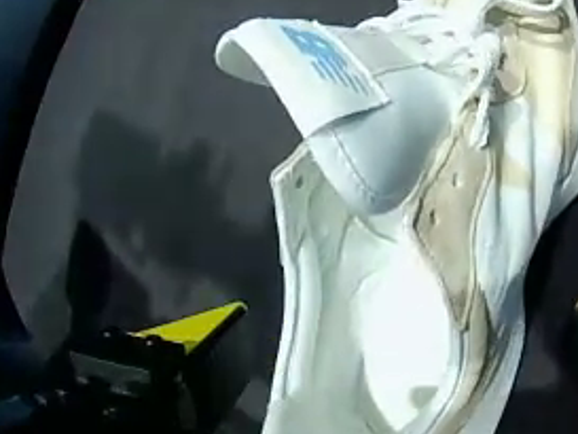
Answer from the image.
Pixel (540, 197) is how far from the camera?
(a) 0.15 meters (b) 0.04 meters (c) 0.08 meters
a
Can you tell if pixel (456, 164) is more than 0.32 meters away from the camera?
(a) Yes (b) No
b
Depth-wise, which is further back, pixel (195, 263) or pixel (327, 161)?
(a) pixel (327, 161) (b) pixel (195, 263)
b
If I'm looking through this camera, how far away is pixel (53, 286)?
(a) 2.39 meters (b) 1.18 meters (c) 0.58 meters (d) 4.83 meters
c
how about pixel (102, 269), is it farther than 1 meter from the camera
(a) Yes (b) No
b
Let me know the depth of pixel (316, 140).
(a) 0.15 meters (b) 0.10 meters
b
